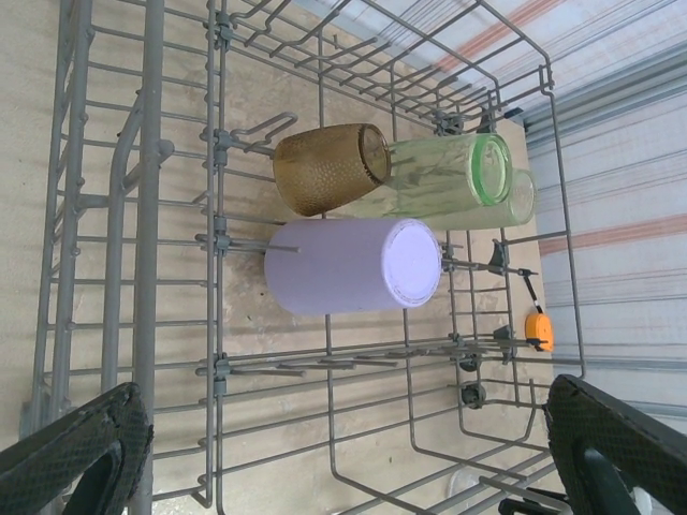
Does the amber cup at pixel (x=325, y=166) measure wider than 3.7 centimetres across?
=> Yep.
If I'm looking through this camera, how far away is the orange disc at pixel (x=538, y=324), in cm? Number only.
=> 68.7
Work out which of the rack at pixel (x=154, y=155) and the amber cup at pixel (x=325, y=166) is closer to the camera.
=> rack
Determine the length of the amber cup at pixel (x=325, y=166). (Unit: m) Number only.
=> 0.097
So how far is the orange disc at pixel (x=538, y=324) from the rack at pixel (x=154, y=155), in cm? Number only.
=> 70.3
